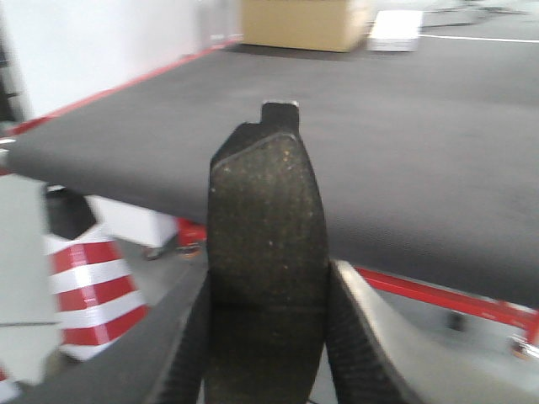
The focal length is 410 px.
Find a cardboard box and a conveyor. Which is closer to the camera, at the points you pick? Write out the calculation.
Cardboard box: pixel (299, 23), depth ≈ 151.1 cm
Conveyor: pixel (421, 143), depth ≈ 83.2 cm
Comparison: 83.2 < 151.1
Closer: conveyor
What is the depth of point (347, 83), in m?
1.182
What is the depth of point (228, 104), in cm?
107.8
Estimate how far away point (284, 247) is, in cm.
11.5
